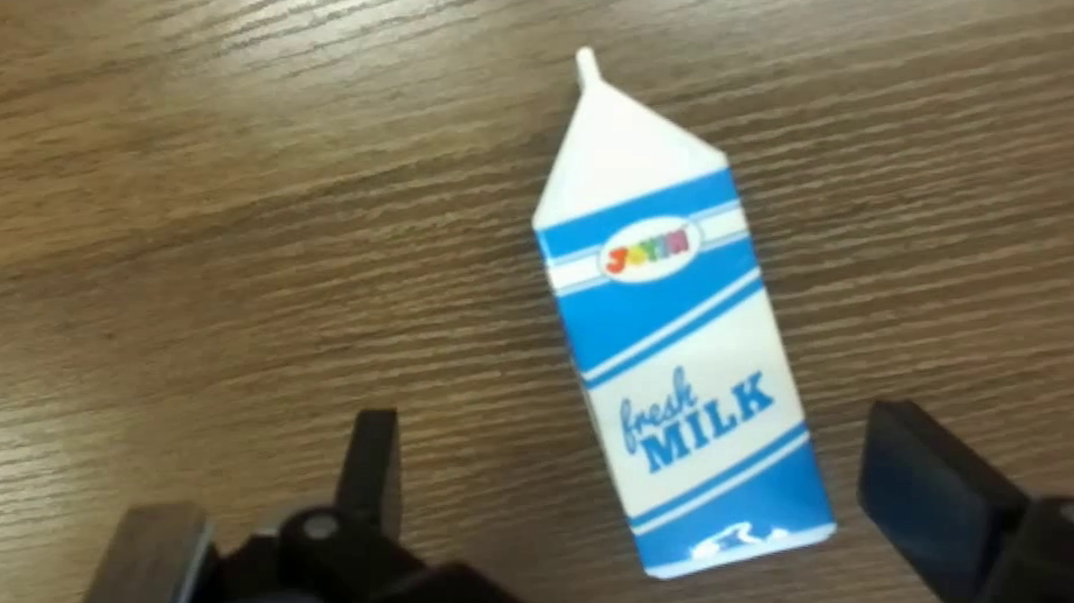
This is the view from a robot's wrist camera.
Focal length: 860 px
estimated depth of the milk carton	0.164 metres.
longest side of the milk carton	0.119 metres.
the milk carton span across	0.038 metres.
